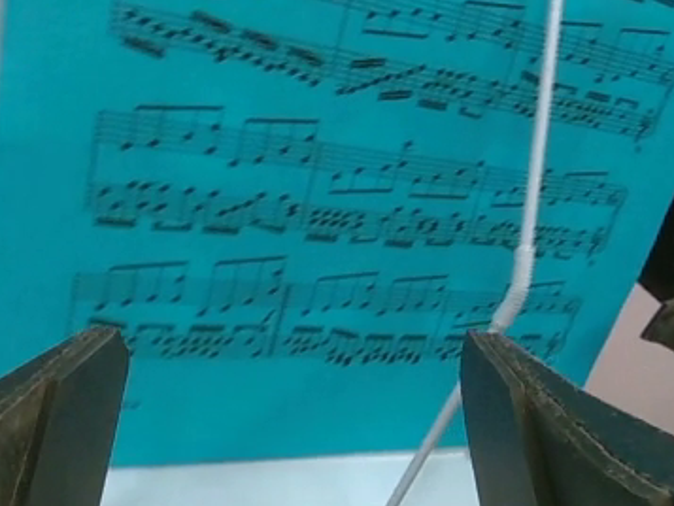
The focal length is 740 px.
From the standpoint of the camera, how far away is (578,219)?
0.24 meters

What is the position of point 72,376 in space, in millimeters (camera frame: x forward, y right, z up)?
(118, -43, -20)

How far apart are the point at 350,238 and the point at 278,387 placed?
5.0 centimetres

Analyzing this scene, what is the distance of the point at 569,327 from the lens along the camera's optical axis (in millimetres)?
262

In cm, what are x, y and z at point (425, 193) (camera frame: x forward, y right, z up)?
(20.8, 2.5, 1.7)

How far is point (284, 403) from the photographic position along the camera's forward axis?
0.22 m

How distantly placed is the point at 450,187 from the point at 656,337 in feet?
0.28

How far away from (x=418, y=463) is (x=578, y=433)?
10.6 centimetres

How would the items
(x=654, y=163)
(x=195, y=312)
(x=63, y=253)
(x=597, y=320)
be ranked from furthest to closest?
(x=597, y=320) → (x=654, y=163) → (x=195, y=312) → (x=63, y=253)

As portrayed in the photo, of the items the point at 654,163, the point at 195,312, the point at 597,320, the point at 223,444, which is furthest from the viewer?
the point at 597,320

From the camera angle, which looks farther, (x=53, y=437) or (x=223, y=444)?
(x=223, y=444)

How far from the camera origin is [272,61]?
173 mm

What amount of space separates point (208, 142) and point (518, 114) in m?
0.09

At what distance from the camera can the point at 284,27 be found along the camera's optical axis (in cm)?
17.1

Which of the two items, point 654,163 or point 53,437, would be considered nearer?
point 53,437

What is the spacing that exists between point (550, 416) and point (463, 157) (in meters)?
0.12

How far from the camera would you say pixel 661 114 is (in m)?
0.23

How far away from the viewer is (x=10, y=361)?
17.9cm

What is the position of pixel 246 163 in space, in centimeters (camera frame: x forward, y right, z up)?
(18.1, -2.2, 2.2)

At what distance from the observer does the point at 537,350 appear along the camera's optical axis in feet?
0.85

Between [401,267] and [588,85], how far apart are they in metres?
0.08

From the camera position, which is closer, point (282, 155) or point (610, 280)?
point (282, 155)

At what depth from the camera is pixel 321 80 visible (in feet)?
0.59
